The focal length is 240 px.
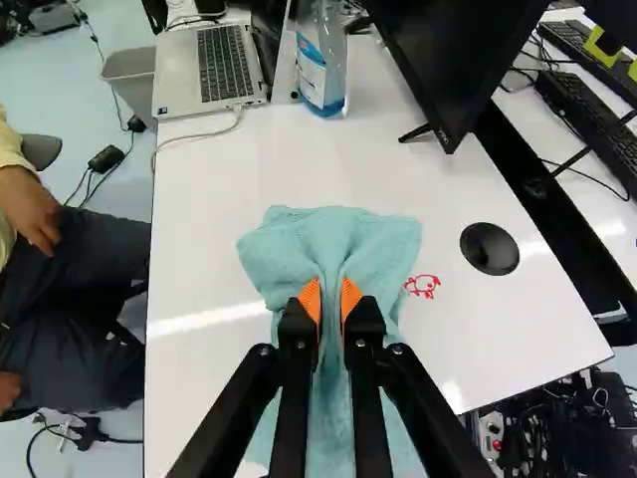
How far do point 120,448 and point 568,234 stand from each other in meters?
1.491

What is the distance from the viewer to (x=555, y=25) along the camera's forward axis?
61.0cm

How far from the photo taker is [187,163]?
0.416m

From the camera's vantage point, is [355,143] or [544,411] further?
[544,411]

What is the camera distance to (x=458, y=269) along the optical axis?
0.349 m

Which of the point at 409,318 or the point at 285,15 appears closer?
the point at 409,318

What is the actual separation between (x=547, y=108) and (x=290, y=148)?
55.5cm

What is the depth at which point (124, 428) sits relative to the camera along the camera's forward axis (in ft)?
2.912

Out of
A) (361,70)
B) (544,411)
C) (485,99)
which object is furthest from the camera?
(544,411)

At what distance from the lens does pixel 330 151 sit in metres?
0.437

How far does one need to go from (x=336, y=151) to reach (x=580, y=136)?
19.30 inches

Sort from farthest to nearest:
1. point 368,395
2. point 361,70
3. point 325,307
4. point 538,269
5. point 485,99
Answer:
point 361,70 > point 538,269 > point 485,99 > point 325,307 > point 368,395

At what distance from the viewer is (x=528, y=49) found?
571mm

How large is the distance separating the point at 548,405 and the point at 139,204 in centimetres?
199.8

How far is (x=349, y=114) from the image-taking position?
0.480 m

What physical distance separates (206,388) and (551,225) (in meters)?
0.580

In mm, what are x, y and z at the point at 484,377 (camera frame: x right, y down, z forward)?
(194, 160, 292)

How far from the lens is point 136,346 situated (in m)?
0.567

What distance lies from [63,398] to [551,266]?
924 mm

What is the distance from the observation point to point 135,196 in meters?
1.308

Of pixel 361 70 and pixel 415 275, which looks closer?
pixel 415 275

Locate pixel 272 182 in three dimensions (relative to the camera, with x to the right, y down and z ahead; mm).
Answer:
(-95, -112, 405)

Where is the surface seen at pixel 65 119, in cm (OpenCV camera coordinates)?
(-177.6, -87.1, 154.0)
